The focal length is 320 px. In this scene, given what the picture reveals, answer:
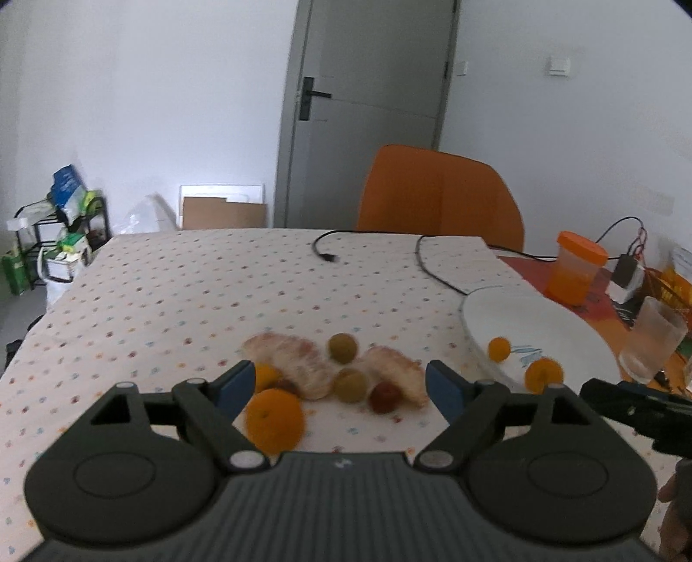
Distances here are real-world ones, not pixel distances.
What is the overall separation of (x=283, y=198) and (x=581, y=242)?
4.868 ft

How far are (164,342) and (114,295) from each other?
119mm

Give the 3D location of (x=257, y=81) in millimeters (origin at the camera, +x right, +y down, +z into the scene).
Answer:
(-436, -994, 1346)

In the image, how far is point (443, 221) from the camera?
81.0cm

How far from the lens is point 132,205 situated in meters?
1.472

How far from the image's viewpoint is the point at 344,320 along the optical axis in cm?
33.6

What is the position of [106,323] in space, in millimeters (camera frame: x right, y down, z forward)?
(-249, 43, 267)

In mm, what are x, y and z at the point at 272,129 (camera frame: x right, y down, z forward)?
(-370, -774, 1494)

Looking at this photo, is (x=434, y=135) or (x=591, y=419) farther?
(x=434, y=135)

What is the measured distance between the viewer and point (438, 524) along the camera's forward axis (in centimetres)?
4.0

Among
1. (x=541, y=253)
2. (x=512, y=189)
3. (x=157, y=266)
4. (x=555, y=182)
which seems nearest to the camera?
(x=157, y=266)

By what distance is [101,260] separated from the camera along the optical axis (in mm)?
371

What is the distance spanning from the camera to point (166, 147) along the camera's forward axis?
1386mm

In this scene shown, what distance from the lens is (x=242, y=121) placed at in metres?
1.434

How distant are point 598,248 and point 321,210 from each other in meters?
1.471

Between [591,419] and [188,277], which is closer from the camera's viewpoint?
[591,419]

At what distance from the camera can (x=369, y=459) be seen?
0.193ft

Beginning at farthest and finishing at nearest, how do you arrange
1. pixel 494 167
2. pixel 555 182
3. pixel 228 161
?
pixel 228 161
pixel 494 167
pixel 555 182

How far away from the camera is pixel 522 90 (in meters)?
1.014

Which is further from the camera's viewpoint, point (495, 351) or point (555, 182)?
point (555, 182)

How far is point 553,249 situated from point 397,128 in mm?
1058

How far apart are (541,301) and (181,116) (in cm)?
169.0

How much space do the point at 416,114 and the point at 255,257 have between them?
1.544 meters
